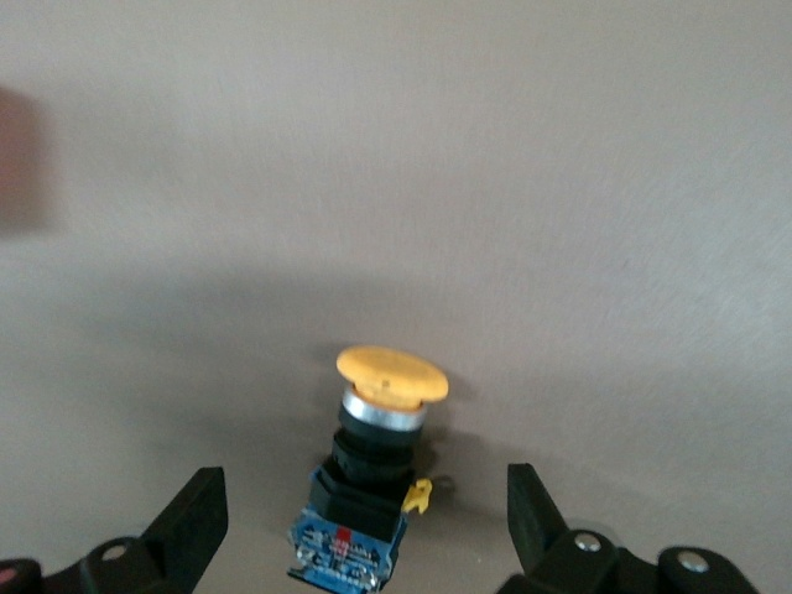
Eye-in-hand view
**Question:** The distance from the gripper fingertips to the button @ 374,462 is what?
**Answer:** 0.8 centimeters away.

